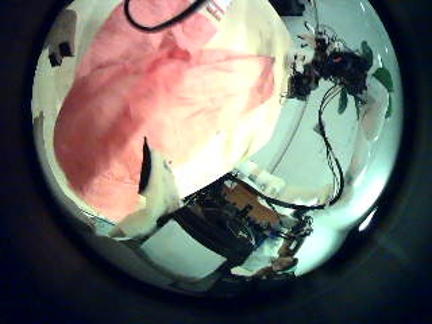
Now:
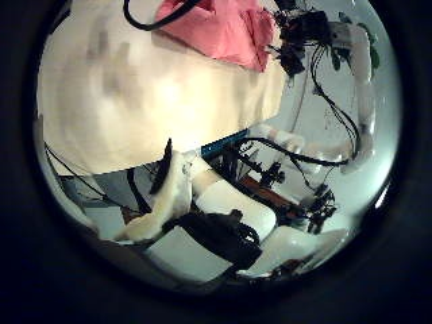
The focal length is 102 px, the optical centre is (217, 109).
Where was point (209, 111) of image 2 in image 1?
[183, 183]
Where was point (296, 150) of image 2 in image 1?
[273, 193]
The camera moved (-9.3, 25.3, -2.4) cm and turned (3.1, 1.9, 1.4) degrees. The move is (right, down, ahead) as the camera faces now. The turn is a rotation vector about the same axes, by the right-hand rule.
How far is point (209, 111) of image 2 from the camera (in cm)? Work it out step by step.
Same point in image 1: (183, 183)
Lens distortion: too large to triangulate
Estimated depth ≈ 28.2 cm
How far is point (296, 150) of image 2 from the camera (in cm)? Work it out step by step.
Same point in image 1: (273, 193)
Lens distortion: too large to triangulate
Estimated depth ≈ 38.9 cm
